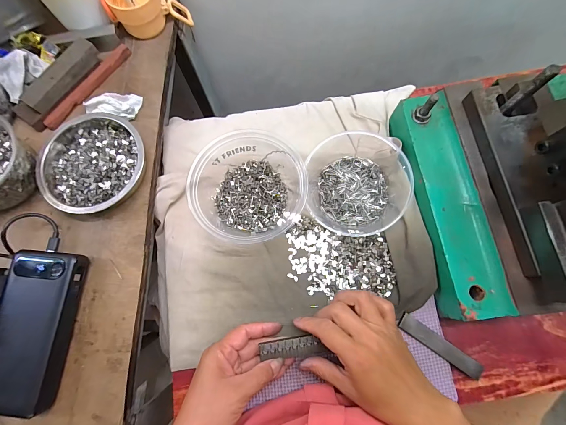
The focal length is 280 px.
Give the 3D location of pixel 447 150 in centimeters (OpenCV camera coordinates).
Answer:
(18.7, -7.1, 31.7)

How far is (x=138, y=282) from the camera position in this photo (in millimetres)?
314

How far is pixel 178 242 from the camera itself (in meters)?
0.356

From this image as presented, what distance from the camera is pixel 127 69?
0.387 meters

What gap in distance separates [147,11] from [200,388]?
460 millimetres

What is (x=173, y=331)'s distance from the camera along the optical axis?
334 mm

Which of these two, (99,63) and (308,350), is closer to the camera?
(308,350)

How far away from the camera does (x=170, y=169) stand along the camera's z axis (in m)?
0.384

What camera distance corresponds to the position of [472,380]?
306mm

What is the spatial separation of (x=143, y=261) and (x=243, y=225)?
0.401 ft

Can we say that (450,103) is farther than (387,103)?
No

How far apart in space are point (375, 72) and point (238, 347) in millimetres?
591

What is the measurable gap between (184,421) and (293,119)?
367 millimetres

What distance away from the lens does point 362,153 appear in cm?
37.3

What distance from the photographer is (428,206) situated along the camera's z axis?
31.1 cm

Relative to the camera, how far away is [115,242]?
32.8 cm

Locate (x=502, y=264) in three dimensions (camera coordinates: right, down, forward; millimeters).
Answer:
(219, 52, 276)

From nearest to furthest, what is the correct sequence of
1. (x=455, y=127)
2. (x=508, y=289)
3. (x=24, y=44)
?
(x=508, y=289) → (x=455, y=127) → (x=24, y=44)

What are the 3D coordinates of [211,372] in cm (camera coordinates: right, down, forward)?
(-6.8, 15.1, 26.3)

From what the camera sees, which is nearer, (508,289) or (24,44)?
(508,289)

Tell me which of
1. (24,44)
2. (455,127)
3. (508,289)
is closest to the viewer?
(508,289)

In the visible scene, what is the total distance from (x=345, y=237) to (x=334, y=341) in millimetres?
122

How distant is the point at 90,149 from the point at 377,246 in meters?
0.355
